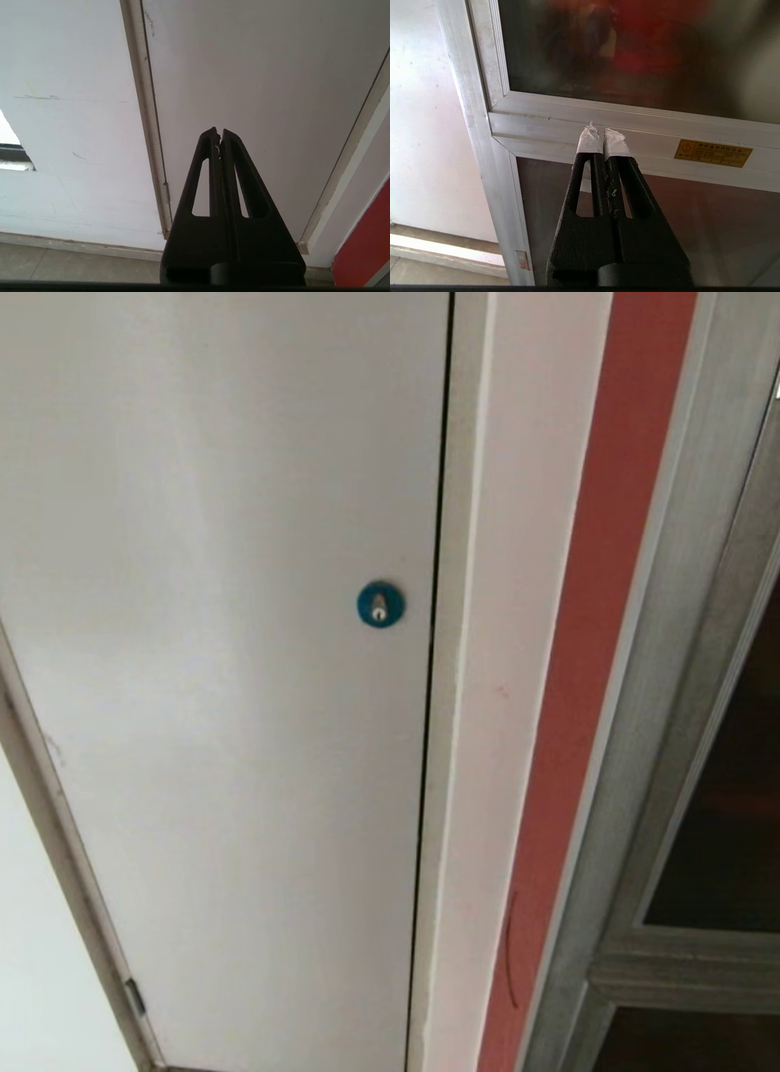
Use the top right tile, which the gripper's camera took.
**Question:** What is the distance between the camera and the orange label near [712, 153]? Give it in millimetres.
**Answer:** roughly 352mm

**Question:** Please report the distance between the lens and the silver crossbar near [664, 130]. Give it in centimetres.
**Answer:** roughly 34.6cm

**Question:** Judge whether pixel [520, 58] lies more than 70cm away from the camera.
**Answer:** no

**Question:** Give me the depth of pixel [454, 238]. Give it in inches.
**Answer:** roughly 40.5in

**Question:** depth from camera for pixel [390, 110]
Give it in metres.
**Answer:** roughly 0.674m

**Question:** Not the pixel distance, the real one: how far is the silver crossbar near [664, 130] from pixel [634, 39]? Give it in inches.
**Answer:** roughly 4.7in

